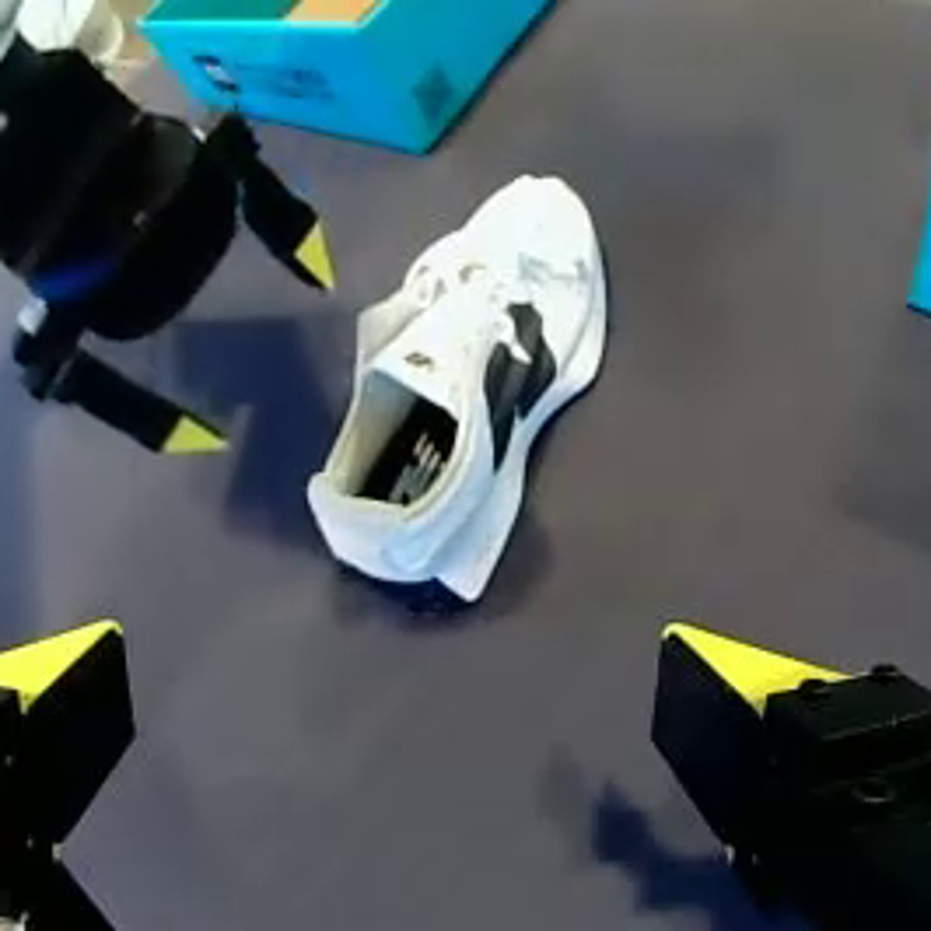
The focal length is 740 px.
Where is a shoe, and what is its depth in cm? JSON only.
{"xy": [453, 390], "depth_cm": 38.0}
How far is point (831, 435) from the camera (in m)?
0.373
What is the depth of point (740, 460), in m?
0.392
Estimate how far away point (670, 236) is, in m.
0.483
